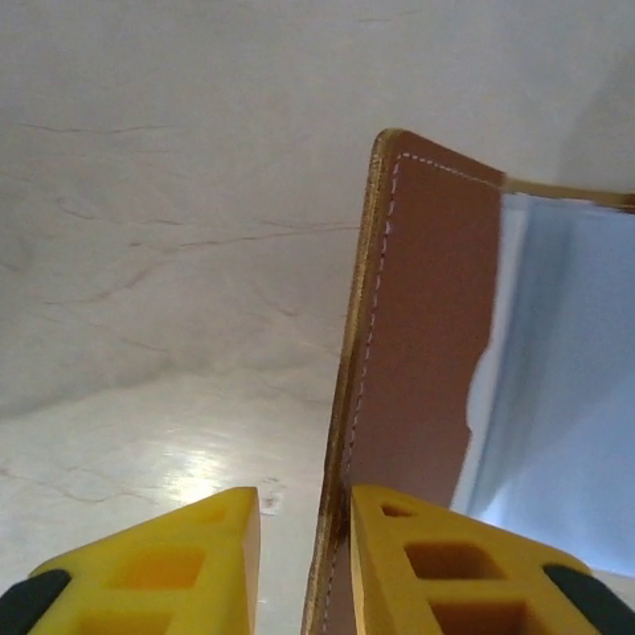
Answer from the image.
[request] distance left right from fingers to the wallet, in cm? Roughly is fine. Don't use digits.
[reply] Six centimetres to the right.
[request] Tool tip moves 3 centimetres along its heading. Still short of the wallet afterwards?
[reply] Yes.
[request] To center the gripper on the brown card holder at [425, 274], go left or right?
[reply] Right.
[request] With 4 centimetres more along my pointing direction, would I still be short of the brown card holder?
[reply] No.
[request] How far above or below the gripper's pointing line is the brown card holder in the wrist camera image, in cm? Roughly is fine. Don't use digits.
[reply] Four centimetres up.
